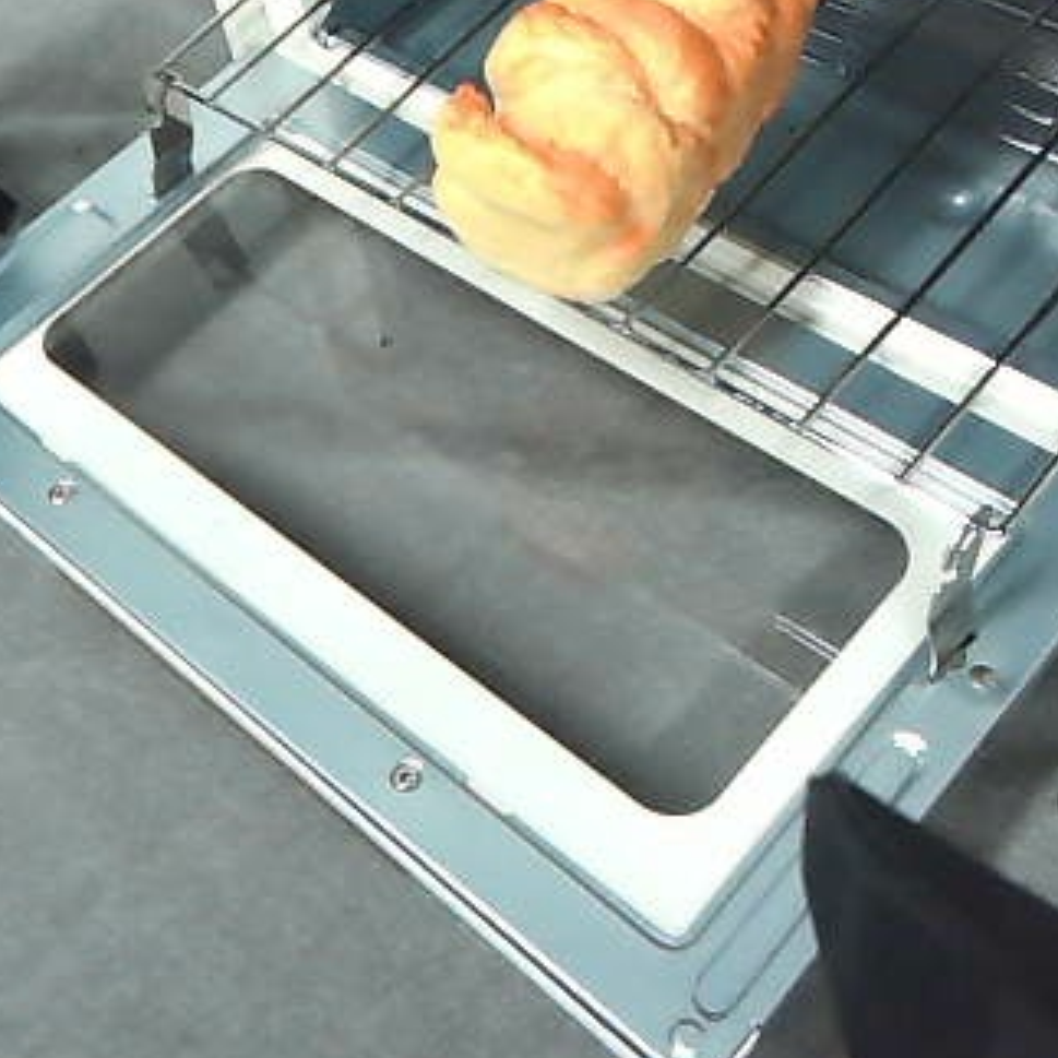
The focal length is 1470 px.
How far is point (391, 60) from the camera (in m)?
0.442
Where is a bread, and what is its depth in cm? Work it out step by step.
Pixel: (640, 83)
Edge pixels: (538, 3), (746, 153)
Apparent size = √((746 - 538)² + (153 - 3)²) = 256 px
True size ≈ 5.7 cm
Depth = focal length · true size / apparent size = 1470 · 5.7 / 256 = 32.7 cm
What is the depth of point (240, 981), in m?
0.339
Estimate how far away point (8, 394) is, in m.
0.404
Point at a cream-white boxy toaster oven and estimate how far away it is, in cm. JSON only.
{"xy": [551, 578], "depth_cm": 38.6}
